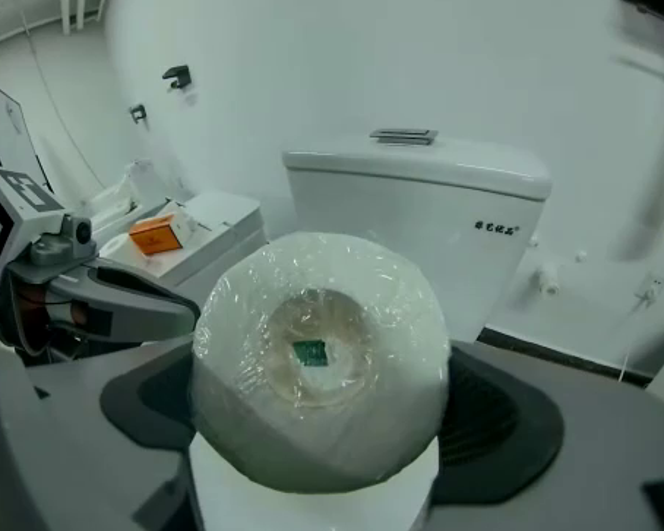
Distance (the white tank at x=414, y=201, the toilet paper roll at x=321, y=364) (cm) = 22.6
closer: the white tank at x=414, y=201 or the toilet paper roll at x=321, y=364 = toilet paper roll
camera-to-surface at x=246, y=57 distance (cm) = 56.5
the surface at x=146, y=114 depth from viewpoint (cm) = 124.2
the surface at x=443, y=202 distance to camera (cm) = 22.6
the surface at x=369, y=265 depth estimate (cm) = 7.8
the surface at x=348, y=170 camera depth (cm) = 26.2
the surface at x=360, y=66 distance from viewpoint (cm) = 43.5
